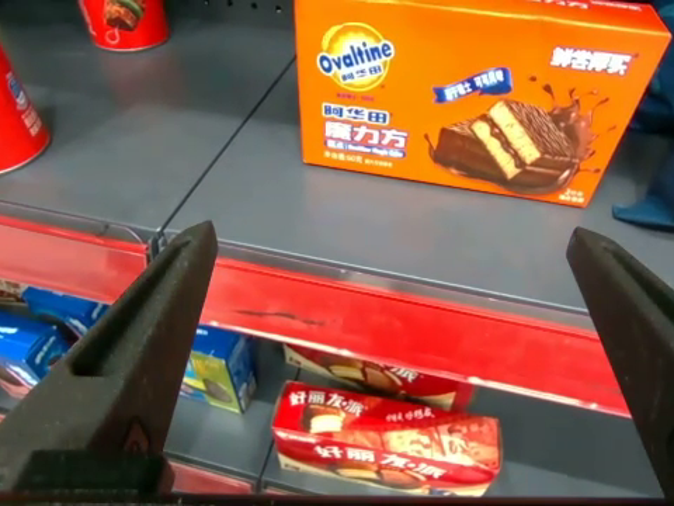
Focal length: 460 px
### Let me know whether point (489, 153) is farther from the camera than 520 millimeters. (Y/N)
N.

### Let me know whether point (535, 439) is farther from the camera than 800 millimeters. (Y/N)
N.

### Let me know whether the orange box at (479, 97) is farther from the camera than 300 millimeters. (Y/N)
N.

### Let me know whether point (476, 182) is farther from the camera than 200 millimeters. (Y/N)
Y.

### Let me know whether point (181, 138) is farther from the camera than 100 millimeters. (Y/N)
Y.

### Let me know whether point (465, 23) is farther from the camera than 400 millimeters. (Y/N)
N.

